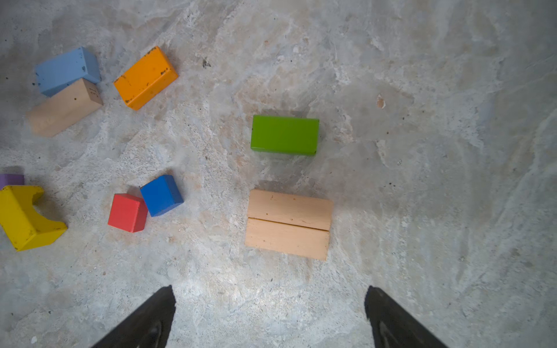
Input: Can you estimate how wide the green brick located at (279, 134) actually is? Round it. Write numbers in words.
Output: three centimetres
